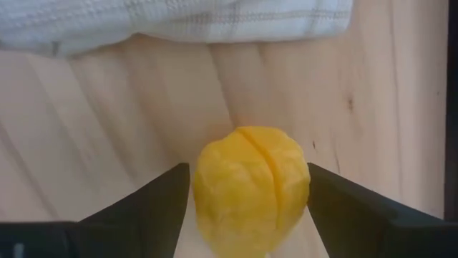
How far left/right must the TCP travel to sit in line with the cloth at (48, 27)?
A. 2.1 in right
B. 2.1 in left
B.
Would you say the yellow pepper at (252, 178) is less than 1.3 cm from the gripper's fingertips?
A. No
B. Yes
A.
